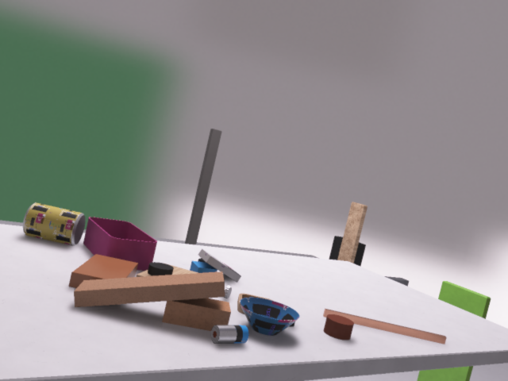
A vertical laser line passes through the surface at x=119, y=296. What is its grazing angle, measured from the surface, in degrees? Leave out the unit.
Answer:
0
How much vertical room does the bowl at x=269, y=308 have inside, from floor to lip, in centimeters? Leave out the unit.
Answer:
3
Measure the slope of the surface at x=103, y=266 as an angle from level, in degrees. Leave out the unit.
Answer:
0
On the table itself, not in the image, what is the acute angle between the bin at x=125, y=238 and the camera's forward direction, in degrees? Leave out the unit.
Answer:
35
